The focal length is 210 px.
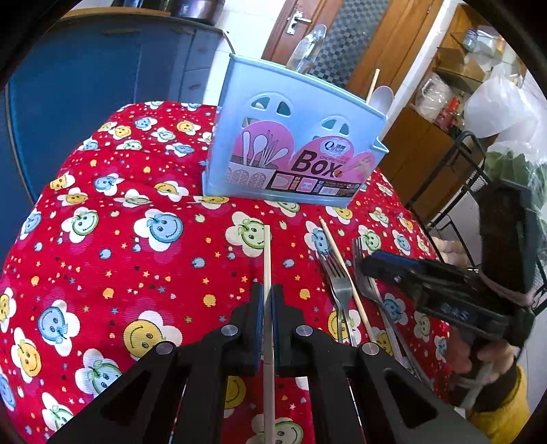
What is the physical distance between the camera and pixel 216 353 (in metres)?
0.07

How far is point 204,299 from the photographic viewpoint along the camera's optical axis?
0.450ft

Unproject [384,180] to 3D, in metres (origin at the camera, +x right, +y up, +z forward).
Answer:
(0.250, 0.117, 0.402)

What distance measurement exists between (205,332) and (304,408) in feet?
0.28

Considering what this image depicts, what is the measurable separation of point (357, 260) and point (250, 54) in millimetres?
1364

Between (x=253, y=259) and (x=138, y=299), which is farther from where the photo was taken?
(x=253, y=259)

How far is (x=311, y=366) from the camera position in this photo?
65 millimetres

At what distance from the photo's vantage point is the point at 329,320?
0.15 meters

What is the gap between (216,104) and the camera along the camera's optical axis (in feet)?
3.97

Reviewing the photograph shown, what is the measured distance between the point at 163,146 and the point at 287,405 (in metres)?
0.30

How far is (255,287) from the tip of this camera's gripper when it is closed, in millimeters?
17

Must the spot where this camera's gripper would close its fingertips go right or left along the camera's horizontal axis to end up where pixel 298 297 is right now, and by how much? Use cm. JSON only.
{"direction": "right", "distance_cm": 2.3}

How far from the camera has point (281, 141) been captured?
6.42 inches

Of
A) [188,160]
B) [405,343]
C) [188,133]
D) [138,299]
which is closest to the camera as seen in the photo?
[138,299]

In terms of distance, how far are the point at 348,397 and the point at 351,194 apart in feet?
0.79

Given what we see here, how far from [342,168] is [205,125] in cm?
23.2

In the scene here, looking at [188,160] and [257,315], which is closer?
[257,315]

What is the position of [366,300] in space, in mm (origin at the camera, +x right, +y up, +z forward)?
(94, -63, 181)

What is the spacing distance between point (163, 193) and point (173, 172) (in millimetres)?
41

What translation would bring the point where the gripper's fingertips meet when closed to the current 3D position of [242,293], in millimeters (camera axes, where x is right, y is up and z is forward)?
(-20, -9, 20)

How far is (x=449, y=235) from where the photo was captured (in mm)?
502

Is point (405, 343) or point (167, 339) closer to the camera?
point (167, 339)

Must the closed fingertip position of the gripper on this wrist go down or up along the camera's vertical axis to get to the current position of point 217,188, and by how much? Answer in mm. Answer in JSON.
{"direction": "up", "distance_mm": 79}

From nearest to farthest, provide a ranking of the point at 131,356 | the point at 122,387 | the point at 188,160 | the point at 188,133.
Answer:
the point at 122,387 → the point at 131,356 → the point at 188,160 → the point at 188,133

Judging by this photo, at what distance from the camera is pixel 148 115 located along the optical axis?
0.28 metres

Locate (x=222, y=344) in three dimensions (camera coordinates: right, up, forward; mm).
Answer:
(-18, -42, 72)

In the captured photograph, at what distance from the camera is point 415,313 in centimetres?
18.5
